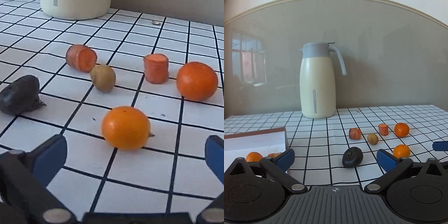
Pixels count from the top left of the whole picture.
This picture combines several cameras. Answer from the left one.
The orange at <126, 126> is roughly 4cm across.
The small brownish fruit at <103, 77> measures 3cm across.
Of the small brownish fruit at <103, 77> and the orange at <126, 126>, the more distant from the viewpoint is the small brownish fruit.
